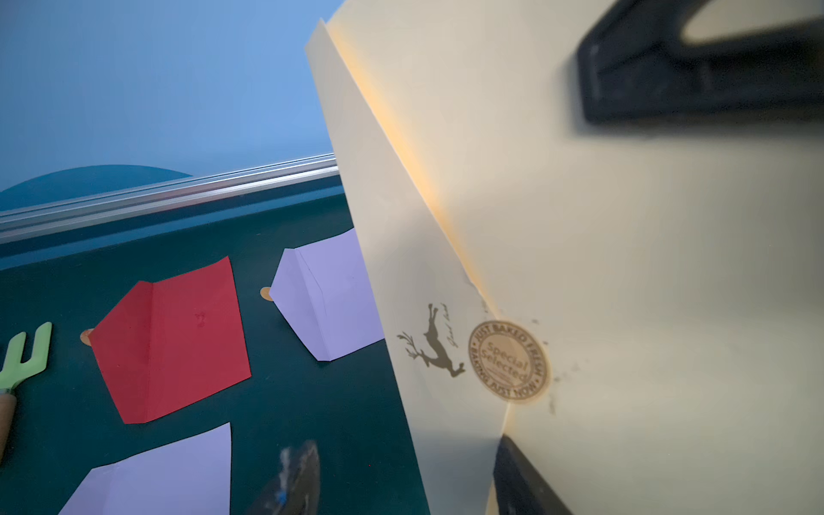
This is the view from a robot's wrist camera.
If objects in the photo were listed from top to bottom, which of the round gold seal or the cream envelope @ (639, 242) would come later? Answer: the round gold seal
Panning which way, left or right, would carry the cream envelope out of view before it ever reaches the centre? Answer: left
If I poke the cream envelope on its right side, will it slide toward the centre of the photo? Answer: yes
